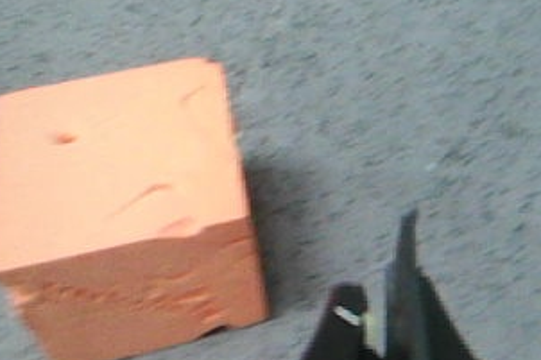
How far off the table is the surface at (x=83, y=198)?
6 cm
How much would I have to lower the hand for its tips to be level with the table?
14 cm
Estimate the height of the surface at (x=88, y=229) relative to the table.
6 cm
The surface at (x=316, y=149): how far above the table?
0 cm
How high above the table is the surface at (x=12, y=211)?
6 cm
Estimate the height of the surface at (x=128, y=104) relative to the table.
6 cm
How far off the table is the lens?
25 cm
